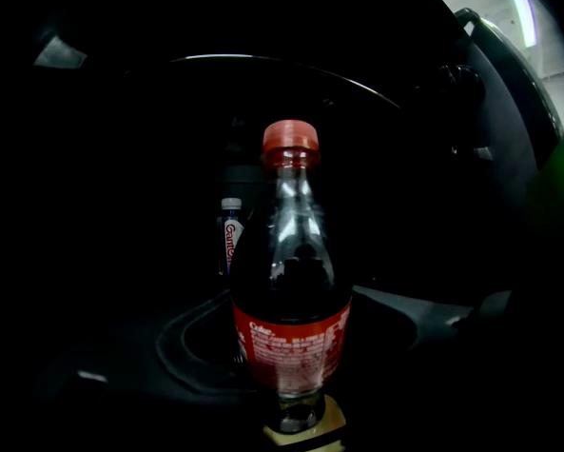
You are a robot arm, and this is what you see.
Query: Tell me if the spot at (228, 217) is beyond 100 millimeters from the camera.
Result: Yes.
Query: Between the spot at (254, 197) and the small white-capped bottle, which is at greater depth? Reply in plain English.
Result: Out of the spot at (254, 197) and the small white-capped bottle, the one further from the camera is the spot at (254, 197).
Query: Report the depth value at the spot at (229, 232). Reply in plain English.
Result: From the viewpoint of this photo, the spot at (229, 232) is 203 millimeters away.
